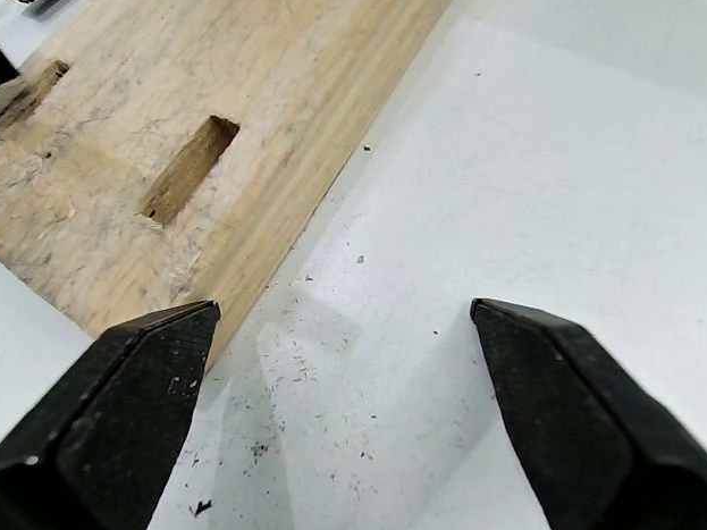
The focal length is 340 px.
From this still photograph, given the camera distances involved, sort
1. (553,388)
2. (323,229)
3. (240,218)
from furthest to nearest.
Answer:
(323,229) > (240,218) > (553,388)

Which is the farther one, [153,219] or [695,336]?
[153,219]

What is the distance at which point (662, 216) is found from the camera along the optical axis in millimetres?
93

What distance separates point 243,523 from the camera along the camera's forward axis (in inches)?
3.32

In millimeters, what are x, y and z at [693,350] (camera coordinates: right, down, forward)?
(79, 20, 79)

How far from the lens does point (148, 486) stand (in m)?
0.062

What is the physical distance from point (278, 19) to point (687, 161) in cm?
12.7

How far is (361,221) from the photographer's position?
4.39 inches

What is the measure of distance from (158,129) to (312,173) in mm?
49

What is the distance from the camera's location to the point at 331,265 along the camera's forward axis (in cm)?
10.8

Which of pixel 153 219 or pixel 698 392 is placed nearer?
pixel 698 392

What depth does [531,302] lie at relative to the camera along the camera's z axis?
91 millimetres

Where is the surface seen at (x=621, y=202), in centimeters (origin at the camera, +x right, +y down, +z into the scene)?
(7.3, -1.7, 9.7)

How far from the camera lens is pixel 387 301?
100mm

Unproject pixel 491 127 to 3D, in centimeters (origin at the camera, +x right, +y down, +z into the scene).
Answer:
(4.4, -4.4, 11.4)

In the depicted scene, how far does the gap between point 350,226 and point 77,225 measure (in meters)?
0.080

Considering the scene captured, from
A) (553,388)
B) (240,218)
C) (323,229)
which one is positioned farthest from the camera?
(323,229)

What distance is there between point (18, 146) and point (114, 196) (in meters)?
0.055

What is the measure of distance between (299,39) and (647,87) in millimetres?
107

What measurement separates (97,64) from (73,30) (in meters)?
0.034

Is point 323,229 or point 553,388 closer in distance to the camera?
point 553,388

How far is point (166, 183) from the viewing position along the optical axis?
4.01 inches

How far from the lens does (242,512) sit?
8.5 centimetres
